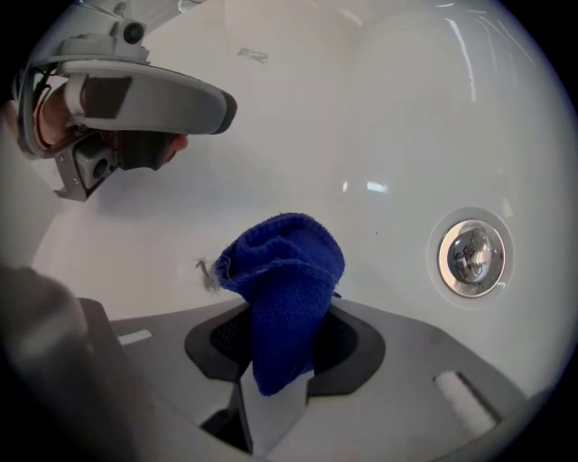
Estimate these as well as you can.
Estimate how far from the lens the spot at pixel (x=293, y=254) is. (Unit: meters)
Depth: 0.077 metres.
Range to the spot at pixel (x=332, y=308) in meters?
Roughly 0.075 metres.
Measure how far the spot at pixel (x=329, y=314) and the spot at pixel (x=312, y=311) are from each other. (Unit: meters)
I'd say 0.014 metres.
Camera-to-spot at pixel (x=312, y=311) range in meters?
Around 0.067 metres.
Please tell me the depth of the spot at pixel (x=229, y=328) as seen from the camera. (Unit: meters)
Approximately 0.064 metres.
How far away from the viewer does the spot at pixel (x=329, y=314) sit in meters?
About 0.072 metres.
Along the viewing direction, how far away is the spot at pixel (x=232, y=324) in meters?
The depth is 0.065 metres.
